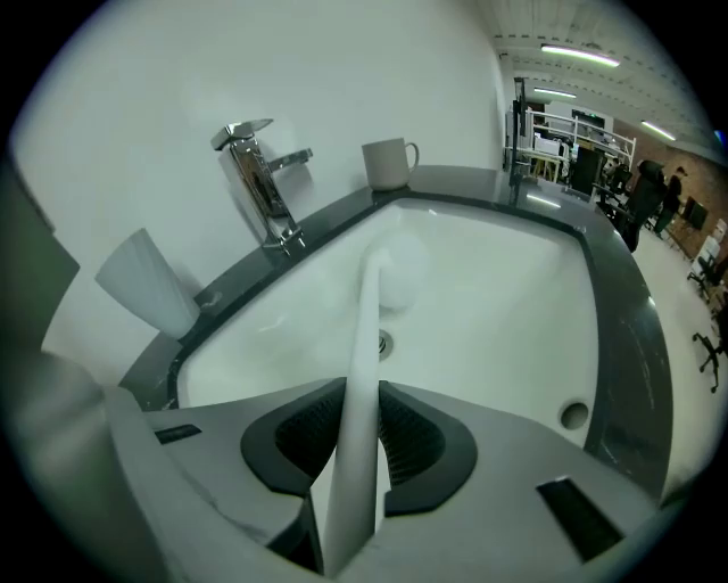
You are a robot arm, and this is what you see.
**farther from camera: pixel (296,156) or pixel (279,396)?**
Pixel (296,156).

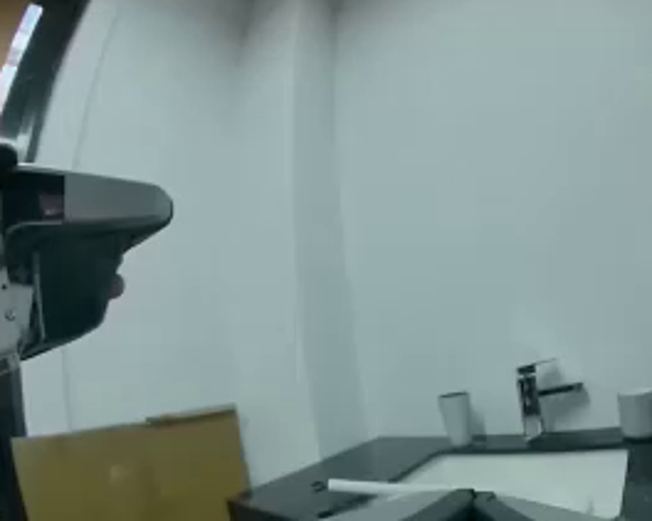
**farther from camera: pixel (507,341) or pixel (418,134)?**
Pixel (418,134).

